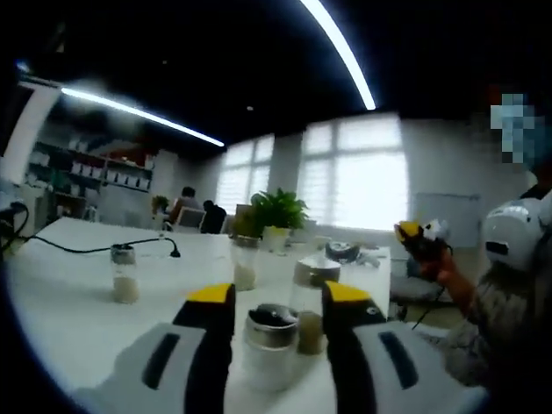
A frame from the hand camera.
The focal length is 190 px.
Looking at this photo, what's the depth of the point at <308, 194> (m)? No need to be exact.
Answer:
2.86m.
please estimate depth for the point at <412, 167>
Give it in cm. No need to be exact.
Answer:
192cm.
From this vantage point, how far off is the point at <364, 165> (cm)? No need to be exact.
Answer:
236cm.
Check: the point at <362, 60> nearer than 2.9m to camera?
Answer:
Yes.
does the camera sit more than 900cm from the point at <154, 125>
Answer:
No.
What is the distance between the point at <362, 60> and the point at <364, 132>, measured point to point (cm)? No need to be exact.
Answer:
113cm.
